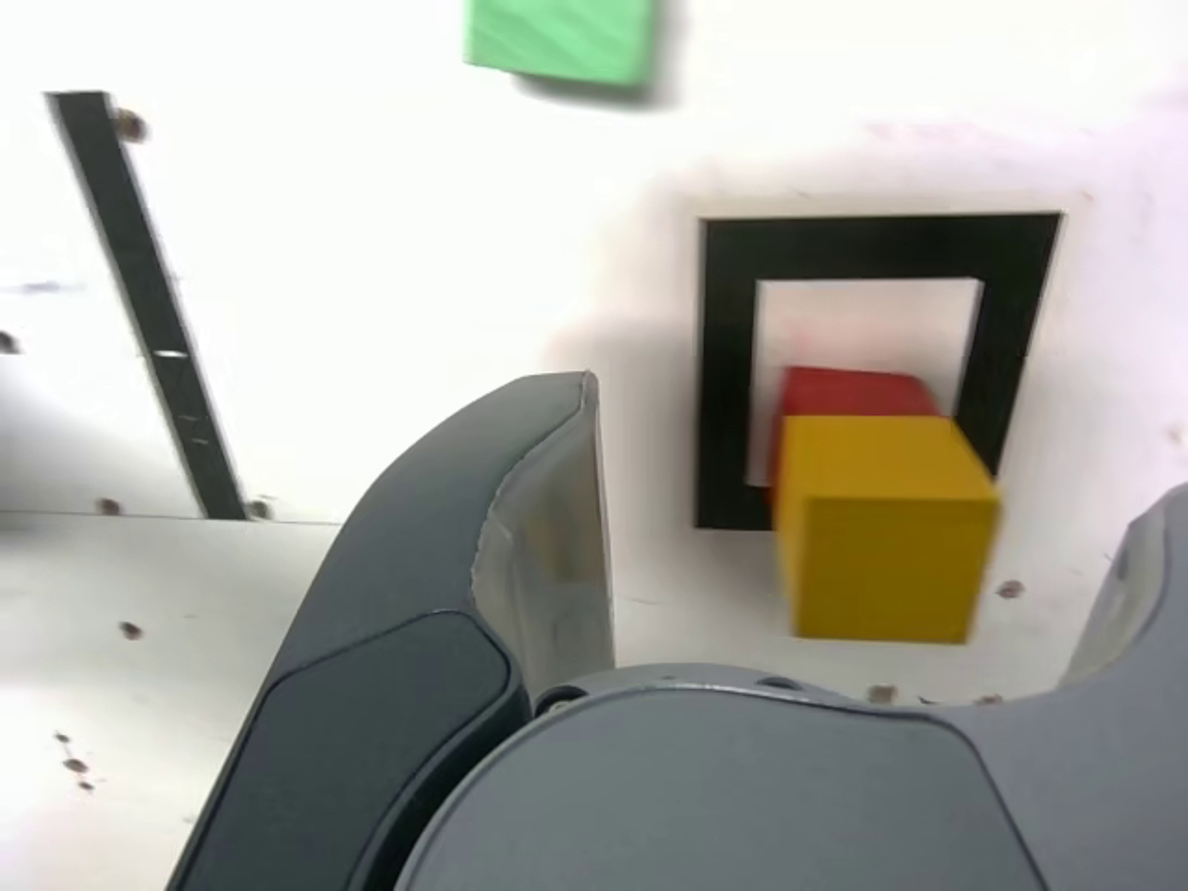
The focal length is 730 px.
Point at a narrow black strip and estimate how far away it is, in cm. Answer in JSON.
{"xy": [84, 112], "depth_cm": 21.2}
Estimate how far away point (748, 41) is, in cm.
18.4
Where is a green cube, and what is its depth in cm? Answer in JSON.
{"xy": [596, 41], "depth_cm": 15.3}
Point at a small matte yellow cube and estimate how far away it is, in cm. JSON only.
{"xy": [884, 500], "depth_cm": 15.6}
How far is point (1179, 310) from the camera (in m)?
0.202
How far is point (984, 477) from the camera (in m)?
0.159
